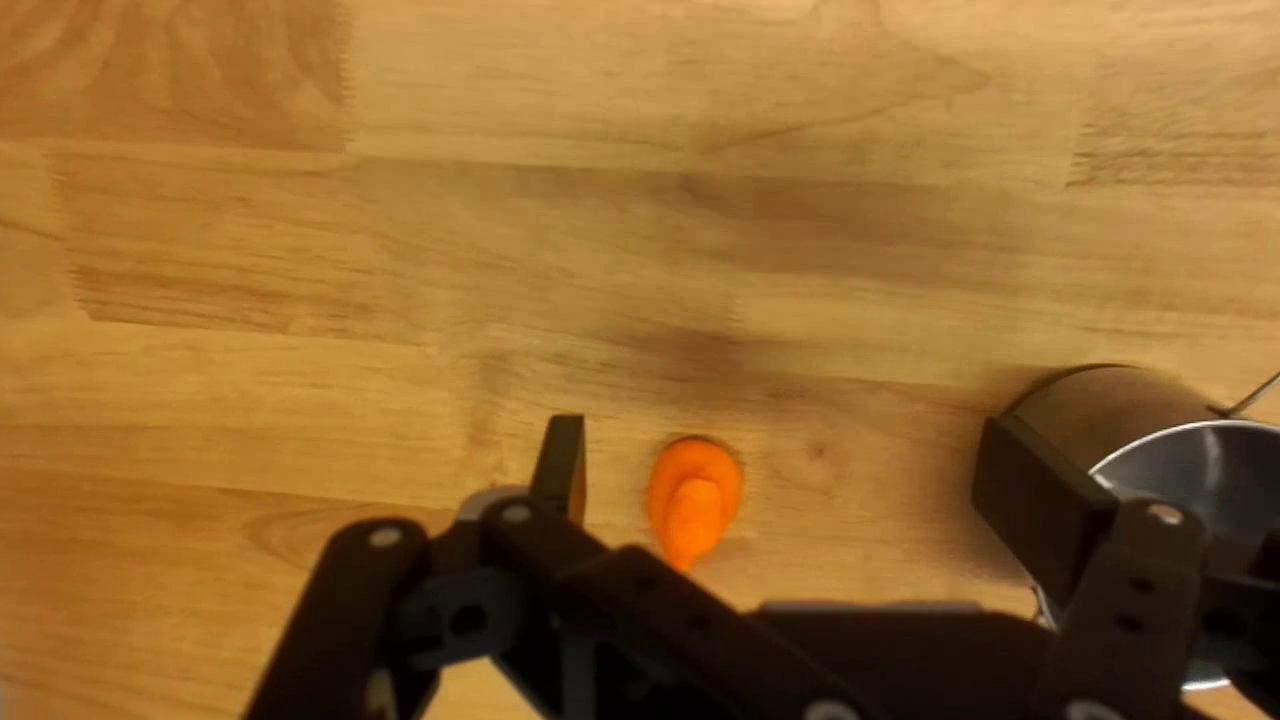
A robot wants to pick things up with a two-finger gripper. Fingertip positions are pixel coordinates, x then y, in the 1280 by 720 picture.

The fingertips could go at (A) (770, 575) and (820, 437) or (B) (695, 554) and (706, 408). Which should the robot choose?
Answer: B

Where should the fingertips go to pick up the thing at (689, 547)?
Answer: [[630, 489], [756, 476]]

